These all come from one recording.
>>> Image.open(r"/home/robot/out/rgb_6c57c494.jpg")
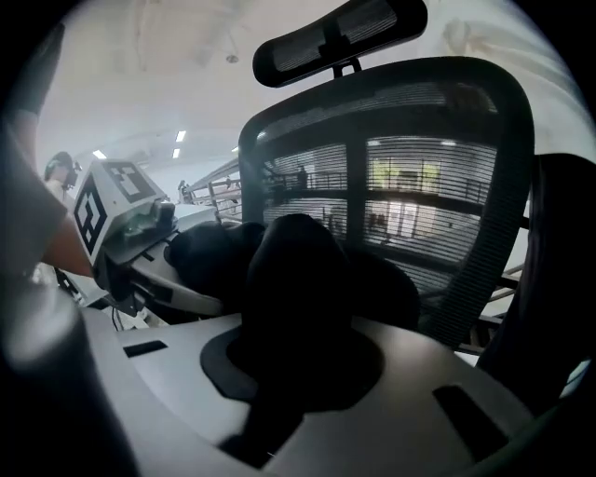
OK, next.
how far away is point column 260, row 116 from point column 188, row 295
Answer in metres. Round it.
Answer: 0.37 m
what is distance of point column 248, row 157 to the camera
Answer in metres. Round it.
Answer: 0.33 m
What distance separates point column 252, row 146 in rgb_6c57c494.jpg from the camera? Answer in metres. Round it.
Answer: 0.32 m
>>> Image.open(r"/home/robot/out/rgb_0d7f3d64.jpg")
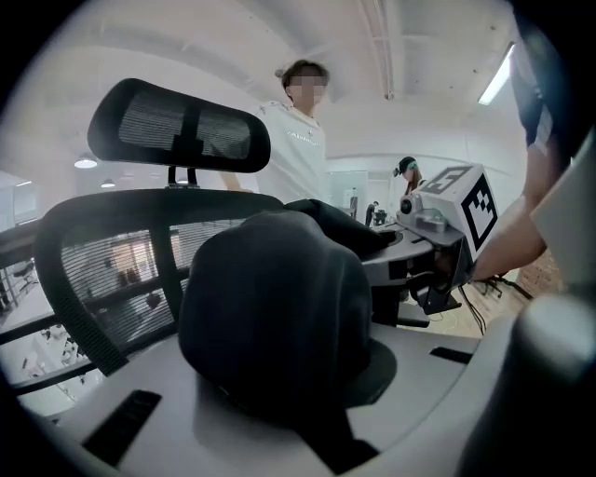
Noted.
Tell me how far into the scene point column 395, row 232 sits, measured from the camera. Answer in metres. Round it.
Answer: 0.15 m
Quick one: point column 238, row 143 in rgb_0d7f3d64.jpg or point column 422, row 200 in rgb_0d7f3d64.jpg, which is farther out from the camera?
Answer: point column 238, row 143 in rgb_0d7f3d64.jpg
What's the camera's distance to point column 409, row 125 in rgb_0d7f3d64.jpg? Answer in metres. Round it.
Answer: 1.80 m
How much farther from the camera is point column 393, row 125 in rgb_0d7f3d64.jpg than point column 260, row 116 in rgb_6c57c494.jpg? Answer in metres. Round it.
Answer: 1.69 m
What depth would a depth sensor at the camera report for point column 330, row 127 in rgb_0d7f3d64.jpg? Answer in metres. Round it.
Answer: 2.60 m
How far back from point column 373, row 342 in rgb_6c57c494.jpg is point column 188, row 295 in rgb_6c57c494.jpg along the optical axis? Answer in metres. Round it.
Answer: 0.04 m
